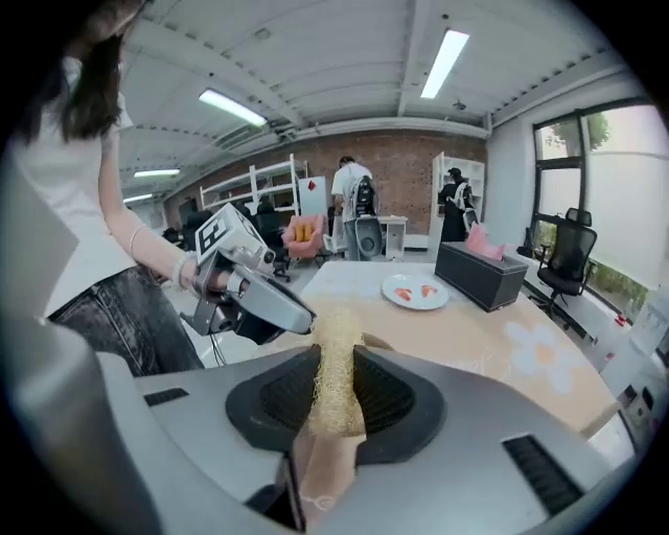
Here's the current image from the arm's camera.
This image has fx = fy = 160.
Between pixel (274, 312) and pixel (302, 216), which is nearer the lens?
Pixel (274, 312).
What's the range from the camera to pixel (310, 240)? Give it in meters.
About 2.67 meters.
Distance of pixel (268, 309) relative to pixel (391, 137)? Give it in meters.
About 3.79 meters.
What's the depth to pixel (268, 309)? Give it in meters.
About 0.15 meters.
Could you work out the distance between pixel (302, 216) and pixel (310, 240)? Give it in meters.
About 0.61 meters.
